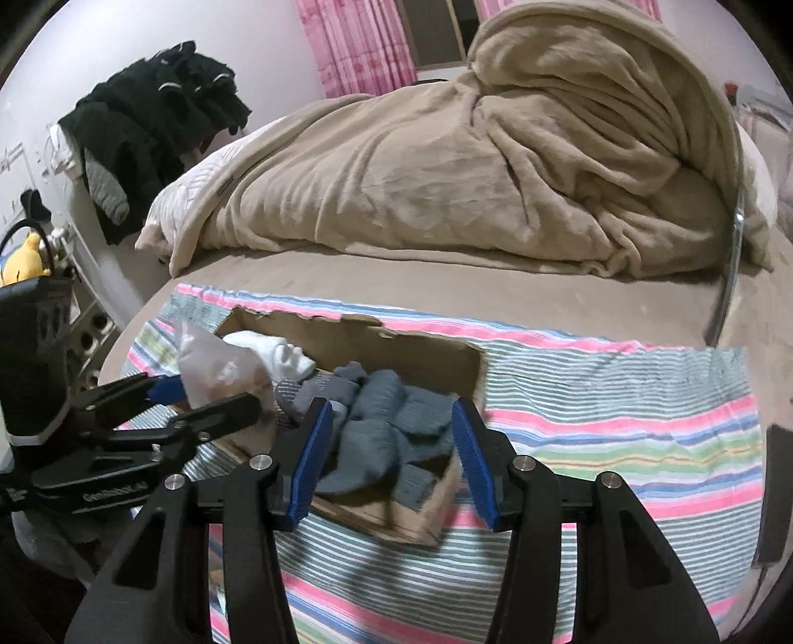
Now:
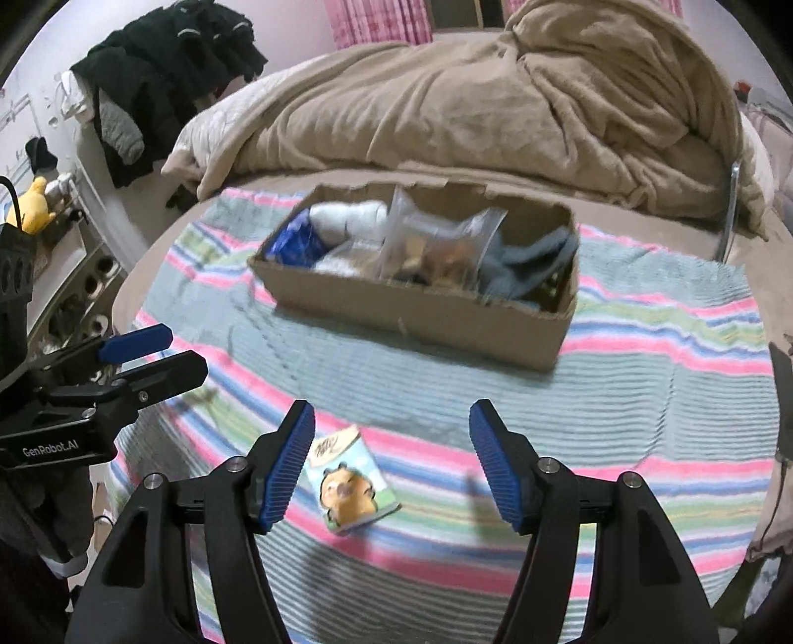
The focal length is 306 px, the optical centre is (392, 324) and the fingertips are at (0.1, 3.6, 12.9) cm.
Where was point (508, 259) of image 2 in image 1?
[401, 423]
